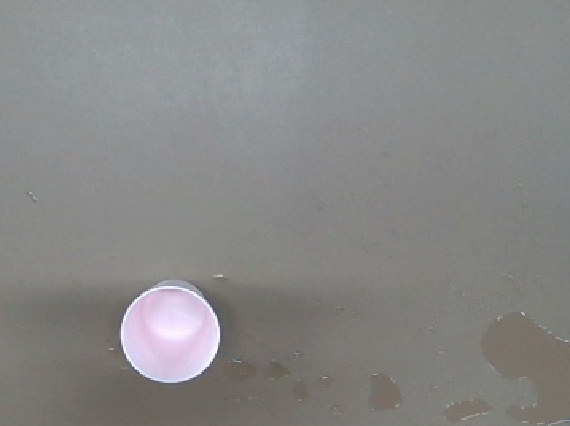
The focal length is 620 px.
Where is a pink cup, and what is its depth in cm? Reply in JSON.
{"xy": [169, 334], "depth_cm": 55.0}
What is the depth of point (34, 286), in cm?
55.2
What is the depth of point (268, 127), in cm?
53.1
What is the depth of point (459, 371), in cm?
56.1
